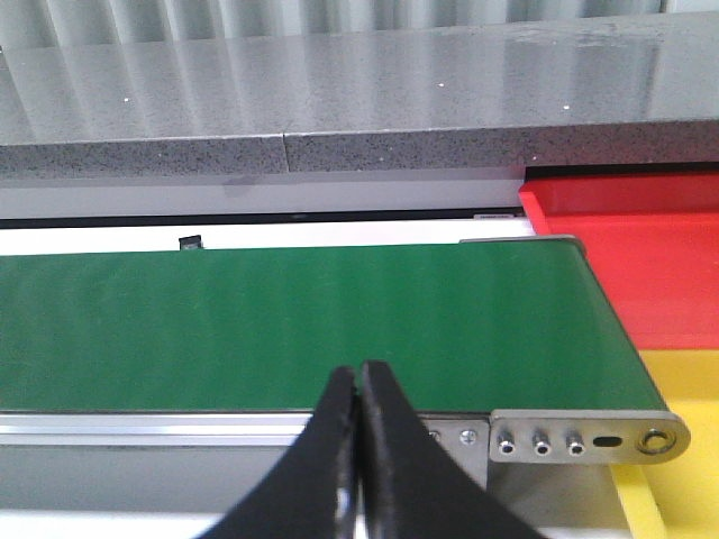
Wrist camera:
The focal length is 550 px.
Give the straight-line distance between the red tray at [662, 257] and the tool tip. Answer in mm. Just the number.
422
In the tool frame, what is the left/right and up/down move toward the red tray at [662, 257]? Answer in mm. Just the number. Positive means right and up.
[245, -90]
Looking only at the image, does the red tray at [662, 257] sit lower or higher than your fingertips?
higher
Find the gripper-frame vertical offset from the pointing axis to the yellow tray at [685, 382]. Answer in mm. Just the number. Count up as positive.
-110
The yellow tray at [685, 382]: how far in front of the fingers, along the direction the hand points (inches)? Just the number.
7.1
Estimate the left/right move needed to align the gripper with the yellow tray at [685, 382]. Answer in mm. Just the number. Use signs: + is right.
186
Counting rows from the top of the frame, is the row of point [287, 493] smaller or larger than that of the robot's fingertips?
larger
